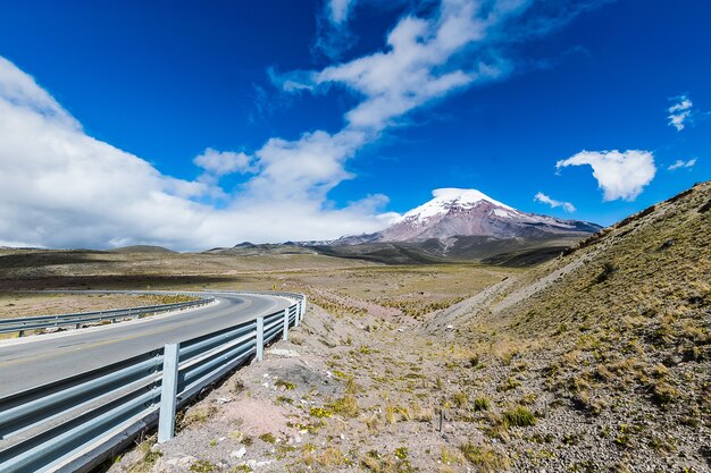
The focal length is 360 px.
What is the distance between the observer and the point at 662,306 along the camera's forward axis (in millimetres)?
13289

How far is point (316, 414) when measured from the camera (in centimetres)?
852

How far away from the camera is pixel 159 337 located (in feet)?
54.3

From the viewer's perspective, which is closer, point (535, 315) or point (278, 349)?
point (278, 349)

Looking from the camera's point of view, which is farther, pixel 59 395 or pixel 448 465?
pixel 448 465

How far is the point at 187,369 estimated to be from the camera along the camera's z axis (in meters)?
6.85

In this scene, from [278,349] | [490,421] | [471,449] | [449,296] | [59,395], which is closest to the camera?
[59,395]

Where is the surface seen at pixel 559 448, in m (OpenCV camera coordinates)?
(4.05, 4.22, 7.15)

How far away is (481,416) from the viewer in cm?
970

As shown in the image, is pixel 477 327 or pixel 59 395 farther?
pixel 477 327

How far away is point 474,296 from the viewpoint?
124 feet

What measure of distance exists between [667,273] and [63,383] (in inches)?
869

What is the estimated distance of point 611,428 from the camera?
24.0 feet

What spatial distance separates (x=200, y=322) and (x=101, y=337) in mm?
6093

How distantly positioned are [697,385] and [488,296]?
92.0 ft

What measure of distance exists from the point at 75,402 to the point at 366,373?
11.2 m

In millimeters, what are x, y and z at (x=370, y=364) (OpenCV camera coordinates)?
(701, 5872, 16453)

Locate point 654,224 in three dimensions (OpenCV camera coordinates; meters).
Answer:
(22.46, -0.94, 26.98)

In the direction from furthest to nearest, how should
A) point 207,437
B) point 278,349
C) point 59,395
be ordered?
1. point 278,349
2. point 207,437
3. point 59,395

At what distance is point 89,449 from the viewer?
4.65 metres

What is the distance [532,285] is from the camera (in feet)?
103

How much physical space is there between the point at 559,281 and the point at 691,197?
12500 mm

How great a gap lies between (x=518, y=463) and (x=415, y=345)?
670 inches
